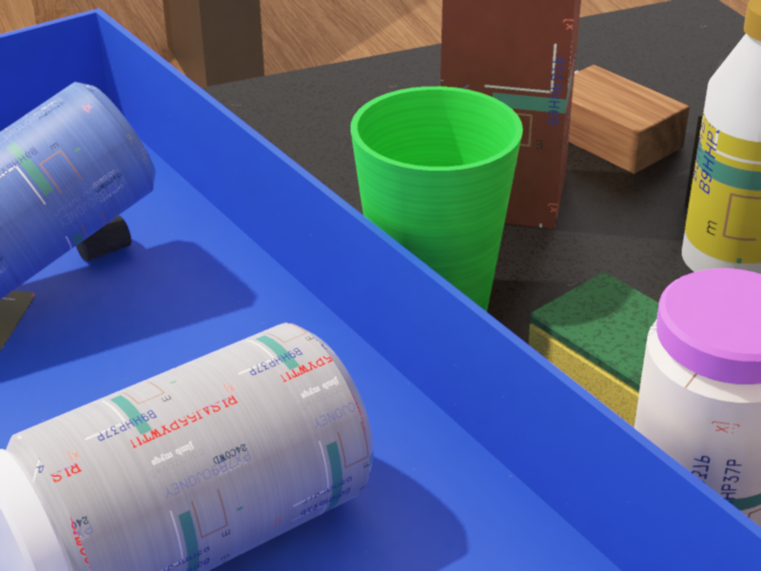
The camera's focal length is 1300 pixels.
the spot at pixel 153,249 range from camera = 74 cm
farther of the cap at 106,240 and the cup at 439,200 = the cap
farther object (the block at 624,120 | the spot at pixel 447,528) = the block at 624,120
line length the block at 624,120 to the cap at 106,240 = 32 cm
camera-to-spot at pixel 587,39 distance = 97 cm
